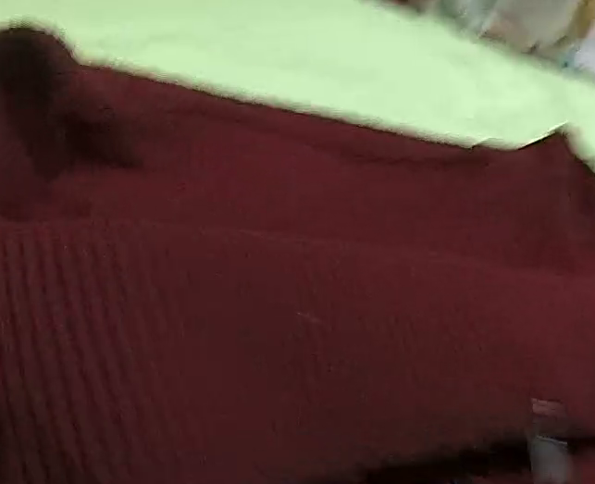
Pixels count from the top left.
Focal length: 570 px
Is the spot at (x=501, y=56) at less than 80 centimeters from the camera? Reply YES or NO. YES.
Is the spot at (x=4, y=186) at less than 20 centimeters from the camera? Reply YES or NO. YES.
Is the spot at (x=307, y=4) at less than 60 centimeters from the camera? Reply YES or NO. YES.
Is the spot at (x=253, y=1) at less than 20 centimeters from the camera? Reply YES or NO. NO.
